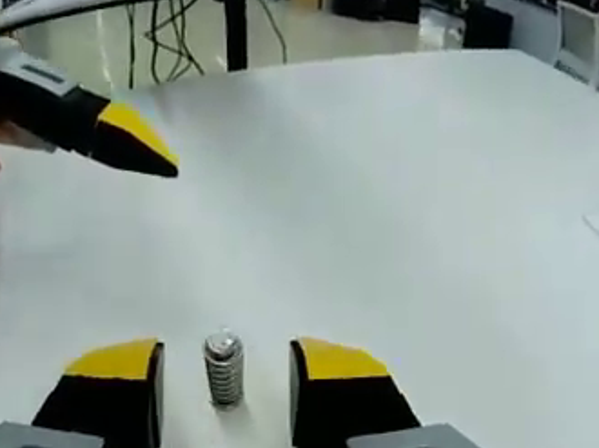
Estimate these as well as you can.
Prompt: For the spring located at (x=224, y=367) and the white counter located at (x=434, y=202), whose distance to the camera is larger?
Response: white counter

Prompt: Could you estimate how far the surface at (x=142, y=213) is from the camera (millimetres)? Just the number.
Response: 273

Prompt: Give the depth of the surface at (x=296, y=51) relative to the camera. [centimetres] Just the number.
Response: 308.4

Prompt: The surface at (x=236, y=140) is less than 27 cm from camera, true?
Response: No.

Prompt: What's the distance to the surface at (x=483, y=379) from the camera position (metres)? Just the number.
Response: 0.192

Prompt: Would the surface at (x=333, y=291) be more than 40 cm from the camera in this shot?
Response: No.

